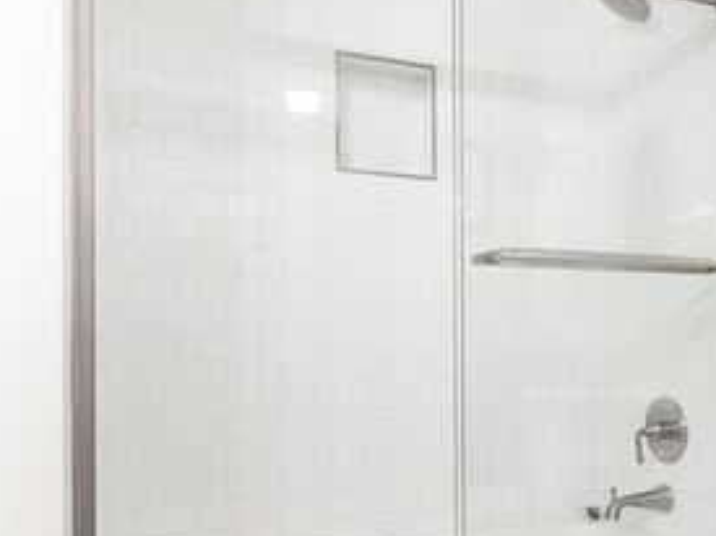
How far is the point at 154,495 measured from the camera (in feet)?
7.08

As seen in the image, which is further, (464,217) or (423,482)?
(423,482)

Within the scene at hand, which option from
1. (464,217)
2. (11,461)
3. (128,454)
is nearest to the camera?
(11,461)

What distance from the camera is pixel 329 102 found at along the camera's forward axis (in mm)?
2353

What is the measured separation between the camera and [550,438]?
1.85m

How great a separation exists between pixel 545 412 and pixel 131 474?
105 centimetres

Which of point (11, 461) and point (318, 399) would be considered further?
point (318, 399)

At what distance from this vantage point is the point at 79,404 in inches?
56.5

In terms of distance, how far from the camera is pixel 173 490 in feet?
7.13

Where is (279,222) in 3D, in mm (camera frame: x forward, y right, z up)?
(2303, -201, 120)

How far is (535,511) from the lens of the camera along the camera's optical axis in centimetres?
180

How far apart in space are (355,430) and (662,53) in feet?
4.23

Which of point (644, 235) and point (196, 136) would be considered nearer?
point (644, 235)

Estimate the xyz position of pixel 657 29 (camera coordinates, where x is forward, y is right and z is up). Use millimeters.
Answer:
(1888, 714, 565)

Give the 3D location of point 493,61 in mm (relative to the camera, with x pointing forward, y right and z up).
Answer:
(1817, 307, 457)

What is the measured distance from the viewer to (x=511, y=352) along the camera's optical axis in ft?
5.94

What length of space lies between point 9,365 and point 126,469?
926 millimetres

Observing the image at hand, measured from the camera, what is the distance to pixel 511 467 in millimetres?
1827

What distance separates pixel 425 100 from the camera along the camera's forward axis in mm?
2433

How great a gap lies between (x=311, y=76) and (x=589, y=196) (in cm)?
90

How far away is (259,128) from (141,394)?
0.76 metres

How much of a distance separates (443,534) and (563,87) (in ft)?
4.03

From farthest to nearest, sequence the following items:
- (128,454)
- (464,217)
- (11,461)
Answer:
1. (128,454)
2. (464,217)
3. (11,461)
